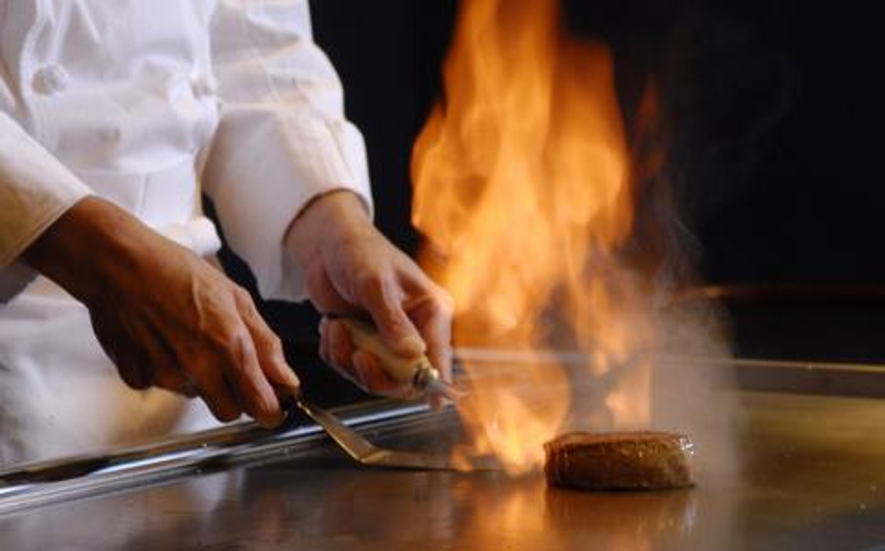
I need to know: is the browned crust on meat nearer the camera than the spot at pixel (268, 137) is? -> Yep.
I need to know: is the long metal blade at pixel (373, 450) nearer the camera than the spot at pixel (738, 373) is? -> Yep.
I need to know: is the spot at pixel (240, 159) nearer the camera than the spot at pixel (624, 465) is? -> Nope.
